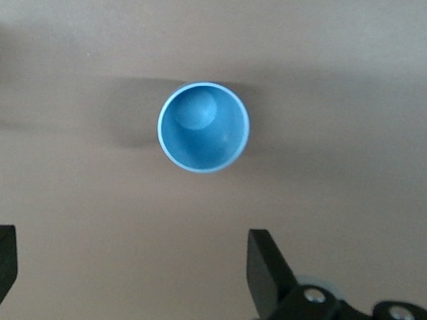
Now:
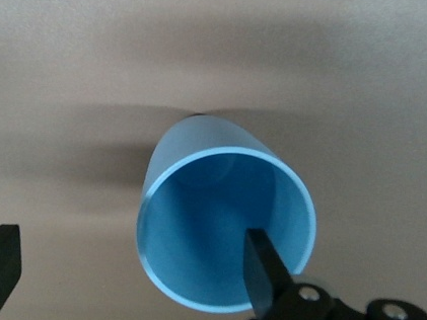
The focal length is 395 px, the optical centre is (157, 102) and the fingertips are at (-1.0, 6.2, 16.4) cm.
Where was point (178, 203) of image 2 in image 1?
[179, 144]
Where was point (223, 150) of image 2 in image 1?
[203, 84]
